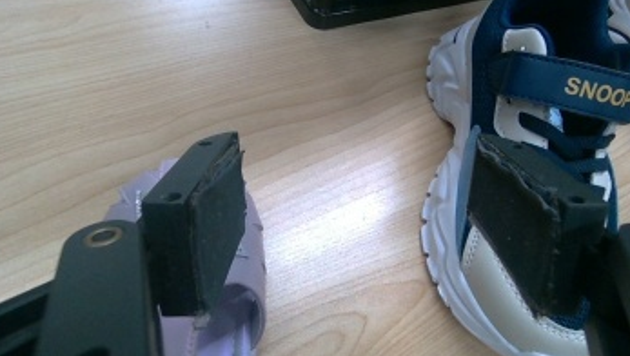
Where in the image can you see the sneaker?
[503, 275]

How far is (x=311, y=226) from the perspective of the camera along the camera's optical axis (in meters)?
0.206

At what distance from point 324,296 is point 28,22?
238 mm

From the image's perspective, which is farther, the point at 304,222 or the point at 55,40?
the point at 55,40

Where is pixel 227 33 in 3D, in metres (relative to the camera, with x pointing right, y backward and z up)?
(-0.058, -0.264, 0.097)

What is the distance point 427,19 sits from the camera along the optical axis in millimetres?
311

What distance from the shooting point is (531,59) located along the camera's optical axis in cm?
16.2

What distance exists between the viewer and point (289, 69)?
0.846ft

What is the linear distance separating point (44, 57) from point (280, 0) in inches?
6.15

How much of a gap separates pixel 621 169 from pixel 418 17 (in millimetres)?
187

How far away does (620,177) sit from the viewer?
0.262 m

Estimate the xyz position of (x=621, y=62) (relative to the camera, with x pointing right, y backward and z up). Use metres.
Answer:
(0.139, -0.170, 0.052)

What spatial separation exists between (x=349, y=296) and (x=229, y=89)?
14.0cm

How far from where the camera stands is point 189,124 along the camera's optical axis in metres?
0.225

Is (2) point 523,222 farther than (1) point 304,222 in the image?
No

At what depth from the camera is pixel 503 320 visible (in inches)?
6.36

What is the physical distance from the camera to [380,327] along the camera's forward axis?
7.34 inches

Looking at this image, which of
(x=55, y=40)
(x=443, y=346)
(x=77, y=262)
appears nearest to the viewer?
(x=77, y=262)
